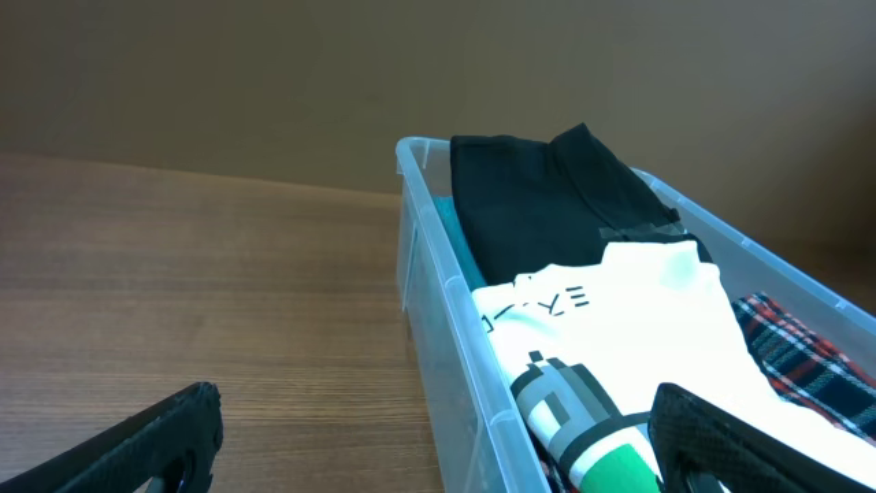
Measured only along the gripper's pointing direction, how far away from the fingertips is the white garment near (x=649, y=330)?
124 millimeters
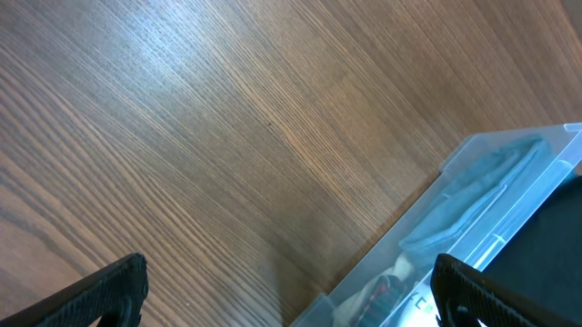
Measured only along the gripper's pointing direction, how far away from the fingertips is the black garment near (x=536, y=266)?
123 millimeters
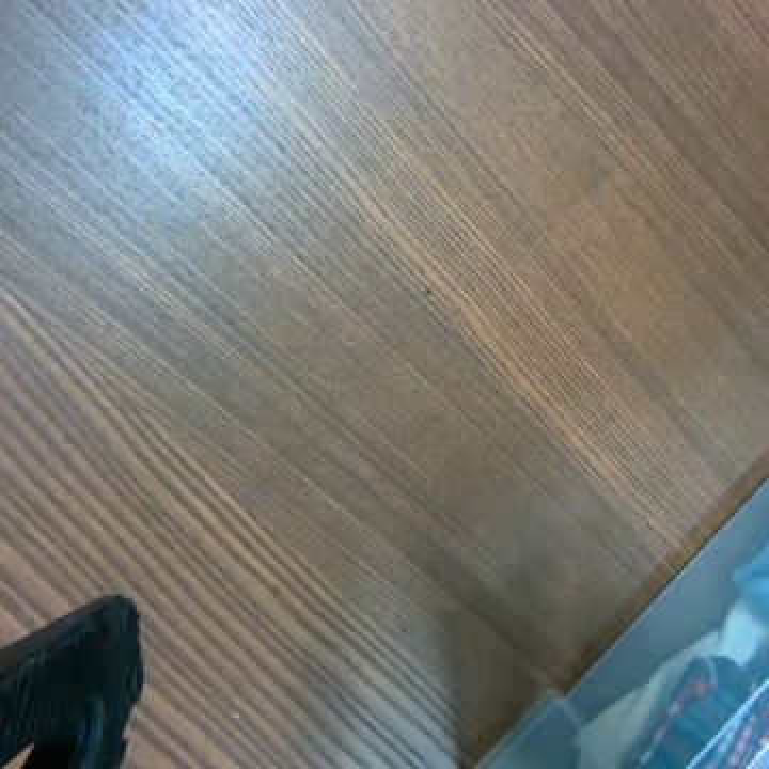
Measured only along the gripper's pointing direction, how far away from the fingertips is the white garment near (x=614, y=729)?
137 millimeters
